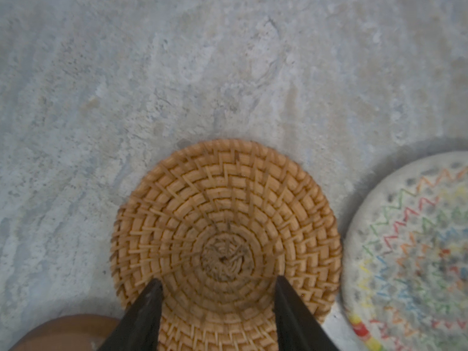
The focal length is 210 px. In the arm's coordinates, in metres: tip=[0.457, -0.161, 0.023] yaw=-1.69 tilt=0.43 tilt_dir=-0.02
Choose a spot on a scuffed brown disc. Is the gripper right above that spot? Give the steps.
Scuffed brown disc: pixel (226, 219)
Spot straight below the gripper: (213, 287)
Offset right in the picture ≈ 0.006 m
Offset up in the picture ≈ 0.030 m
Picture right, in the arm's axes = (cos(yaw), sin(yaw)) = (cos(-1.69), sin(-1.69)) = (-0.119, -0.993)
Picture up, in the arm's axes = (-sin(yaw), cos(yaw)) = (0.993, -0.119)
Move = offset right · picture right + offset up · picture up = 0.006 · (-0.119, -0.993) + 0.030 · (0.993, -0.119) = (0.029, -0.010) m
Goal = tip + move = (0.457, -0.161) + (0.029, -0.010) = (0.486, -0.171) m
Distance to move = √(0.029² + (-0.010)²) = 0.031 m
Lined up (within 0.02 m)? 0.031 ≥ 0.02, so no
